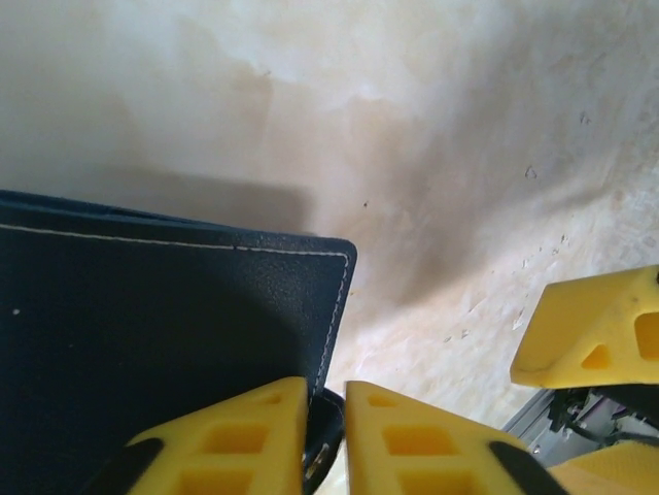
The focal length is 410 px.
The picture puts the card holder near (154, 340) at a depth of 0.074 metres.
Measured from the camera, the point at (525, 355) is 0.106 metres away.
From the lens, the point at (377, 267) is about 0.136 metres away.
The card holder near (154, 340) and the point at (396, 175) are 0.085 metres apart.
